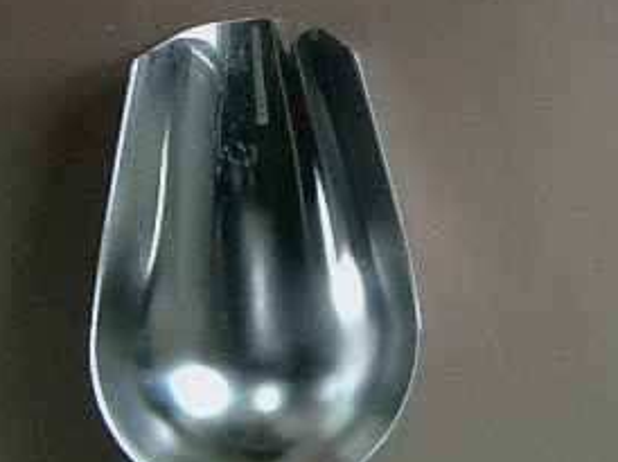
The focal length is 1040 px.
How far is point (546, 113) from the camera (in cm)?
35.3
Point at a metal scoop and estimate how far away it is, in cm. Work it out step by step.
Pixel: (253, 316)
Endpoints: (93, 323), (413, 364)
Size in the image = √((413 − 93)² + (364 − 323)²) = 323 px
Real size ≈ 9.8 cm
Distance from the camera = focal length × real size ÷ size in the image = 1040 × 9.8 ÷ 323 = 31.6 cm
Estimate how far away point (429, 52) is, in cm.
34.9
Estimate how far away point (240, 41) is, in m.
0.34
